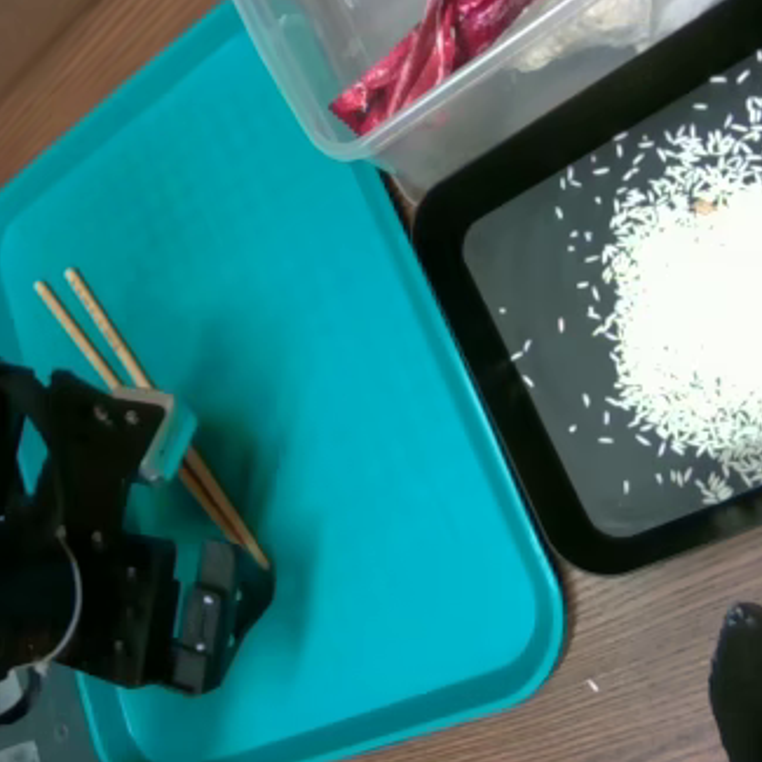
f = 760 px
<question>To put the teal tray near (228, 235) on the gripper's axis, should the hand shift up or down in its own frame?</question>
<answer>down</answer>
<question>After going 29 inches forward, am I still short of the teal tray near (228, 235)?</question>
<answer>nope</answer>
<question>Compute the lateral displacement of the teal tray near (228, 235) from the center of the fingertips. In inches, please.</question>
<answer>2.8 left</answer>
